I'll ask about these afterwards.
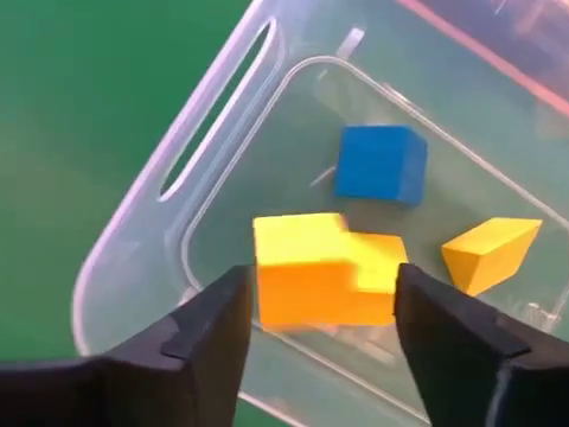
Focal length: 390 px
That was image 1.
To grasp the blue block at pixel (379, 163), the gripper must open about 3.8 centimeters.
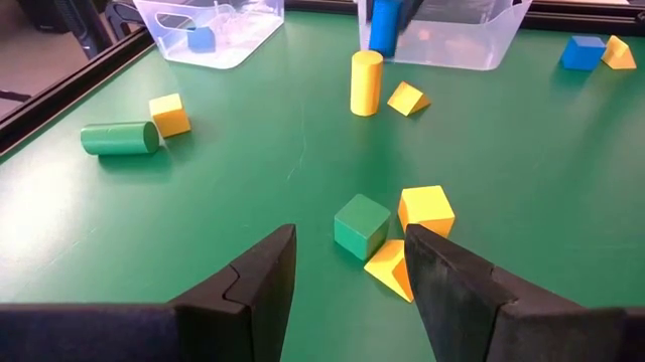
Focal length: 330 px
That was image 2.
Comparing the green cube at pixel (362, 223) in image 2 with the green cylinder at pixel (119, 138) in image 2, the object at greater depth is the green cylinder.
